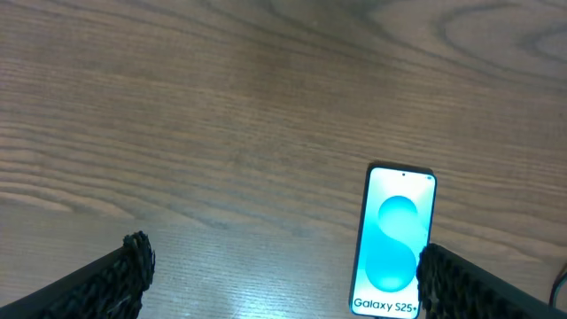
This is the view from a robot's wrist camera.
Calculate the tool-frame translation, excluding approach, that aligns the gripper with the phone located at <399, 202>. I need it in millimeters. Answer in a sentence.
The in-plane displacement from the gripper axis to the phone located at <399, 202> amounts to 120 mm to the right and 102 mm down.
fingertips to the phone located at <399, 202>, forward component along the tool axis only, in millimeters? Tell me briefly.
About 183 mm along the axis.
